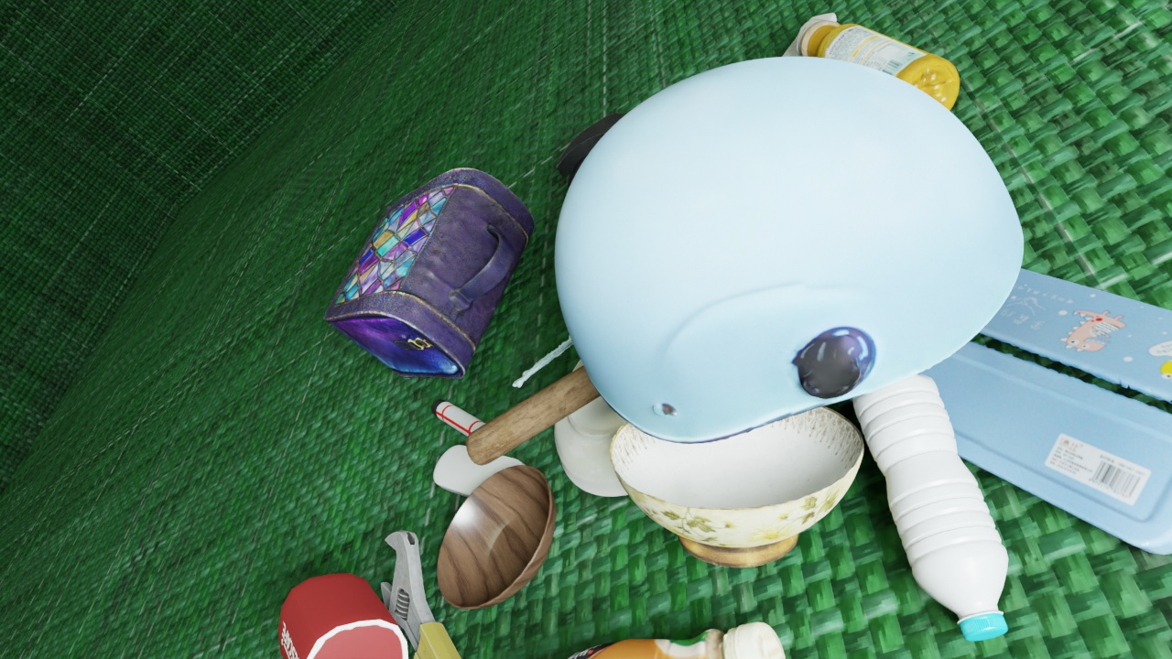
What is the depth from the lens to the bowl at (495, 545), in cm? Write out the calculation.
Opposite edges: (537, 469), (458, 608)
Actual span across the line of sight ≈ 12.4 cm
Apparent span = √((537 − 458)² + (608 − 469)²) = 160 px
Focal length ≈ 840 px
Depth = focal length × actual span ÷ apparent span = 840 × 12.4 ÷ 160 = 65.1 cm
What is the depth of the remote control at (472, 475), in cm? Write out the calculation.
Opposite edges: (450, 447), (521, 464)
Actual span across the line of sight ≈ 6.5 cm
Apparent span = √((521 − 450)² + (464 − 447)²) = 73 px
Depth = focal length × actual span ÷ apparent span = 840 × 6.5 ÷ 73 = 74.8 cm
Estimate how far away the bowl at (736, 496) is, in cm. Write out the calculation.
Opposite edges: (613, 468), (864, 447)
Actual span across the line of sight ≈ 14.8 cm
Apparent span = √((864 − 613)² + (468 − 447)²) = 252 px
Depth = focal length × actual span ÷ apparent span = 840 × 14.8 ÷ 252 = 49.3 cm
